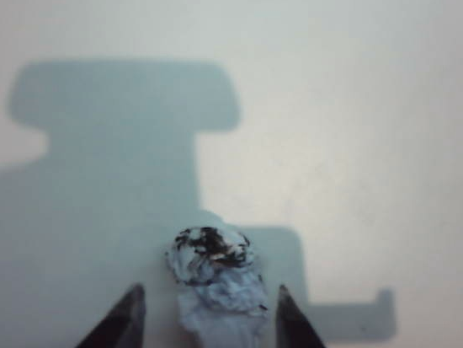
Input: What's the spacing between the jaw tips and the ball, in centimeters? Leave out the unit.
Output: 3
